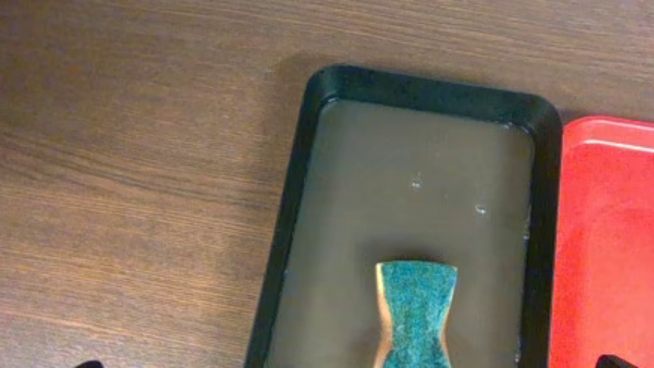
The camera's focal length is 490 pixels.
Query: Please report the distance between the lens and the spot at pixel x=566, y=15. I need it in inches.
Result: Estimated at 16.6 in.
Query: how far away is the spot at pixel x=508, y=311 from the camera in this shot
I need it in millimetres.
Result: Looks like 337 mm.
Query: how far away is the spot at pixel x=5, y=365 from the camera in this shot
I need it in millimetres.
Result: Roughly 348 mm.
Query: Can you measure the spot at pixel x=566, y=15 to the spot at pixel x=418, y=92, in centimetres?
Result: approx 16.6 cm
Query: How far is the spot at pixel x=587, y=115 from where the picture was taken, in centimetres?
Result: The spot at pixel x=587, y=115 sits about 37.6 cm away.
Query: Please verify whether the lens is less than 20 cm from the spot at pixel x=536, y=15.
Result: Nope
